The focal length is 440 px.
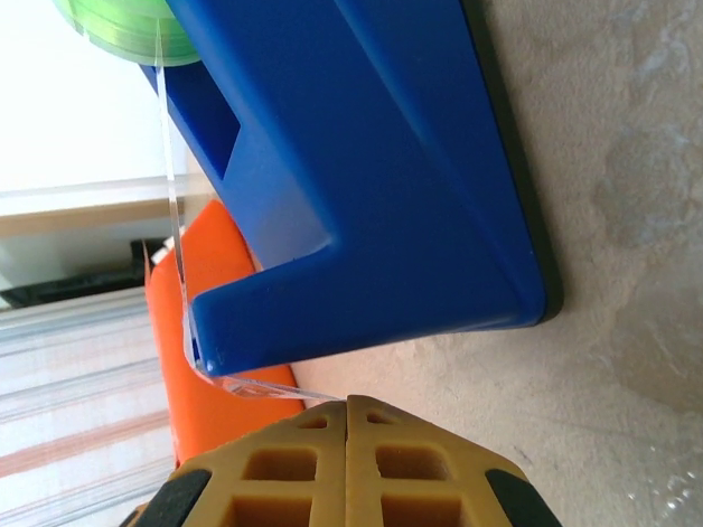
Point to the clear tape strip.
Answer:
(261, 388)

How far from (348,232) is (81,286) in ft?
13.260

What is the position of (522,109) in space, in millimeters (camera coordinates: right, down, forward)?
(34, -31, 88)

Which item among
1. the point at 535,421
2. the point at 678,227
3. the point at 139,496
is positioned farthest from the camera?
the point at 139,496

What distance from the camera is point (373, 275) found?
0.242ft

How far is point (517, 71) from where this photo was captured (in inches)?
3.44

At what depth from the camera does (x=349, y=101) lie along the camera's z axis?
76mm

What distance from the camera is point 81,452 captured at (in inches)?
30.52

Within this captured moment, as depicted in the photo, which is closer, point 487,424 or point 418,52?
point 418,52

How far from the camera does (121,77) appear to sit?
478 mm

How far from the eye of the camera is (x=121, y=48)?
0.092 m

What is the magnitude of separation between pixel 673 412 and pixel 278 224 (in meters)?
0.077

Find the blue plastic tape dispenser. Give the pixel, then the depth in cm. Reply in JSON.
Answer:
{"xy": [373, 162], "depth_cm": 7.5}

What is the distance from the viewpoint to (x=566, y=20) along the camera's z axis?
3.00 inches

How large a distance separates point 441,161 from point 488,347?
0.054 meters

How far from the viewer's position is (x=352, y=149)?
7.5 cm

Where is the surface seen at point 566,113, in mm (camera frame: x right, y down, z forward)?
(39, -27, 79)

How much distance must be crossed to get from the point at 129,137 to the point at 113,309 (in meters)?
0.452

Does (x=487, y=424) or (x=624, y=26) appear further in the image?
(x=487, y=424)
